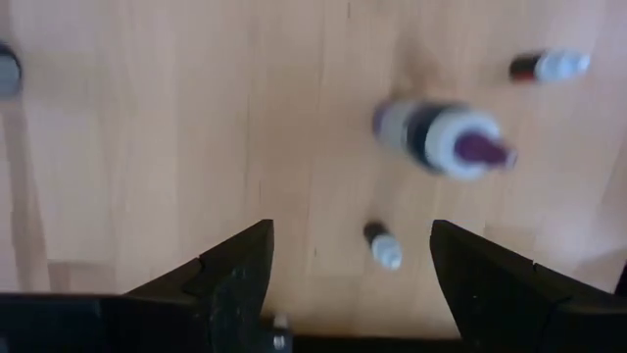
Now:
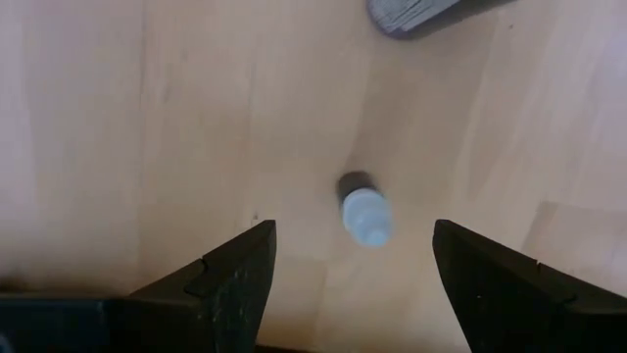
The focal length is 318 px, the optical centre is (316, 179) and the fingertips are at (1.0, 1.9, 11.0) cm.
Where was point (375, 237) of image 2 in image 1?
[391, 262]
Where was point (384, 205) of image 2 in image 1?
[394, 241]
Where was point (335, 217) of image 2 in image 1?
[365, 251]
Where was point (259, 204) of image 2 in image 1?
[317, 244]
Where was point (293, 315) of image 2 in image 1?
[339, 313]
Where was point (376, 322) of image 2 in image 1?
[393, 314]
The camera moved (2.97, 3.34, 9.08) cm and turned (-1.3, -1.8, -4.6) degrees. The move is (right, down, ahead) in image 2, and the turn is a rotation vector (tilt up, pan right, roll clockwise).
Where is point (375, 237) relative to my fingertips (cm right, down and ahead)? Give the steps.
Same point in image 1: (391, 262)
Lens distortion: small
Without the rotation = (391, 262) rotated by (1.3, 1.8, 4.6) degrees = (394, 261)
Parallax in y = 261 - 237 = 24 px
Pixels from centre = 261 - 179 = 82 px
Depth = (focal length · move down - pixels from centre · move ahead) / parallax = (318 · 3.34 - 82 · 9.08) / 24 = (1062.12 - 744.56) / 24 = 317.56 / 24 = 13.2 cm
Right of the camera = (x - centre x) · depth / focal length = (375 - 316) · 13.2 / 318 = 2.4 cm
Down from the camera = (y - centre y) · depth / focal length = (237 - 179) · 13.2 / 318 = 2.4 cm
Offset = (right, down, depth) - fingertips = (2.4, 2.4, 13.2) - (1.0, 1.9, 11.0) = (1.4, 0.5, 2.2) cm
Is that point where the fingertips would close? no
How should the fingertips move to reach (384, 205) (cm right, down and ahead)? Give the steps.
Same point in image 1: (394, 241)
Lens distortion: small
Without the rotation = (394, 241) rotated by (1.3, 1.8, 4.6) degrees = (399, 240)
Parallax in y = 240 - 205 = 35 px
Pixels from centre = 240 - 179 = 61 px
Depth = (focal length · move down - pixels from centre · move ahead) / parallax = (318 · 3.34 - 61 · 9.08) / 35 = (1062.12 - 553.88) / 35 = 508.24 / 35 = 14.5 cm
Right of the camera = (x - centre x) · depth / focal length = (384 - 316) · 14.5 / 318 = 3.1 cm
Down from the camera = (y - centre y) · depth / focal length = (205 - 179) · 14.5 / 318 = 1.2 cm
Offset = (right, down, depth) - fingertips = (3.1, 1.2, 14.5) - (1.0, 1.9, 11.0) = (2.1, -0.7, 3.5) cm
Is that point where the fingertips would close? no
